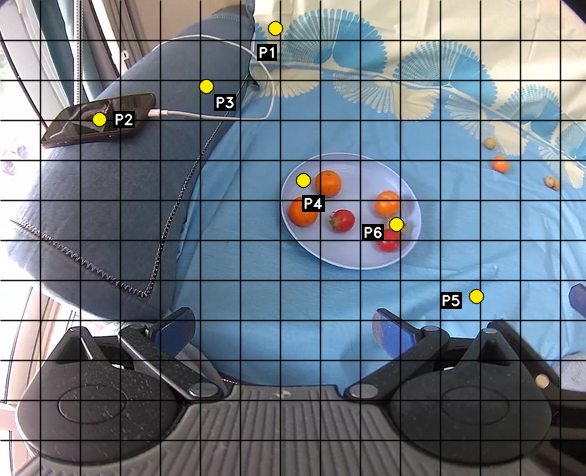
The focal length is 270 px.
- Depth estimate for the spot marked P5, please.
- About 29.7 centimetres.
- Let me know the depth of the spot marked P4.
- About 38.2 centimetres.
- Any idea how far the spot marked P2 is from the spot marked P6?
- About 39.6 centimetres.
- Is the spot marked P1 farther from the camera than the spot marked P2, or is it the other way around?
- The spot marked P1.
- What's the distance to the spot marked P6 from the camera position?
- About 33.7 centimetres.
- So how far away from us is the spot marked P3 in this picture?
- About 36.5 centimetres.
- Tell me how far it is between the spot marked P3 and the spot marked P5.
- About 50.2 centimetres.
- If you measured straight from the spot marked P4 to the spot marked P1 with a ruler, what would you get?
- About 40.1 centimetres.
